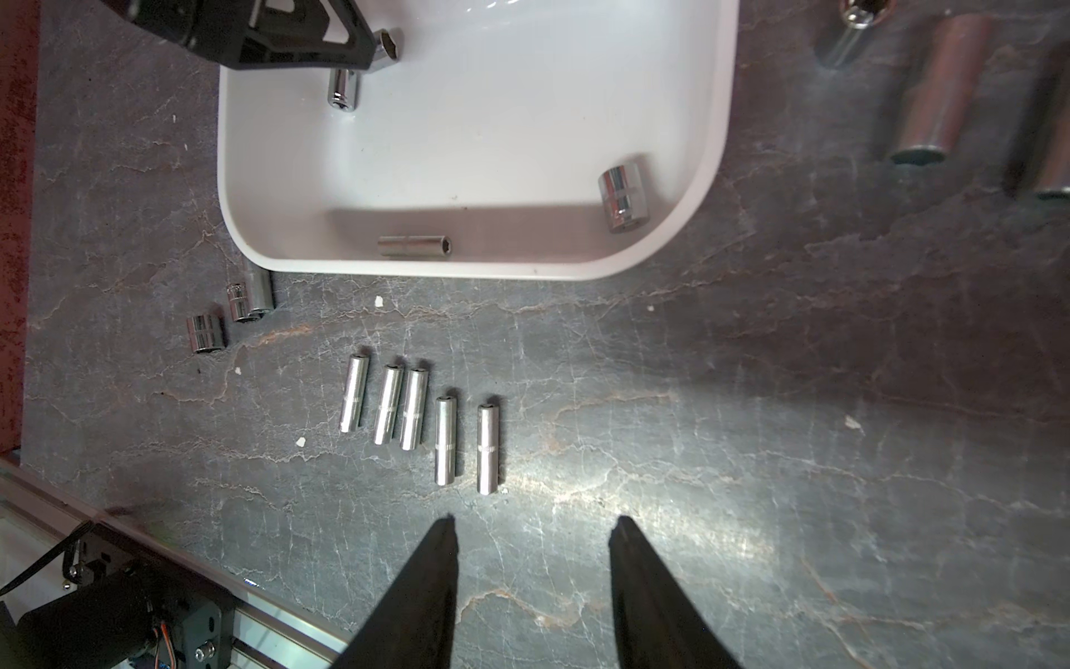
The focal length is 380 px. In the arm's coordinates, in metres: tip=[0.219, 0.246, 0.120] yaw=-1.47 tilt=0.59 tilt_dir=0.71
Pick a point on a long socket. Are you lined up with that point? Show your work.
Long socket: at (418, 374)
Spot straight below the gripper: (605, 435)
Error right in the image ≈ -0.110 m
Error up in the image ≈ 0.026 m
Image right, in the arm's axes = (cos(yaw), sin(yaw)) = (cos(-1.47), sin(-1.47)) = (0.101, -0.995)
Image up, in the arm's axes = (-sin(yaw), cos(yaw)) = (0.995, 0.101)
Move = error right · image right + error up · image up = -0.110 · (0.101, -0.995) + 0.026 · (0.995, 0.101) = (0.015, 0.112) m
Goal = tip + move = (0.219, 0.246) + (0.015, 0.112) = (0.234, 0.358) m
Length of the move = √(0.015² + 0.112²) = 0.113 m
Lined up (within 0.02 m)? 0.113 ≥ 0.02, so no
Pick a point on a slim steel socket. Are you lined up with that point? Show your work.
Slim steel socket: at (358, 360)
Spot straight below the gripper: (605, 435)
Error right in the image ≈ -0.155 m
Error up in the image ≈ 0.033 m
Image right, in the arm's axes = (cos(yaw), sin(yaw)) = (cos(-1.47), sin(-1.47)) = (0.101, -0.995)
Image up, in the arm's axes = (-sin(yaw), cos(yaw)) = (0.995, 0.101)
Move = error right · image right + error up · image up = -0.155 · (0.101, -0.995) + 0.033 · (0.995, 0.101) = (0.017, 0.158) m
Goal = tip + move = (0.219, 0.246) + (0.017, 0.158) = (0.236, 0.404) m
Length of the move = √(0.017² + 0.158²) = 0.159 m
Lined up (within 0.02 m)? 0.159 ≥ 0.02, so no
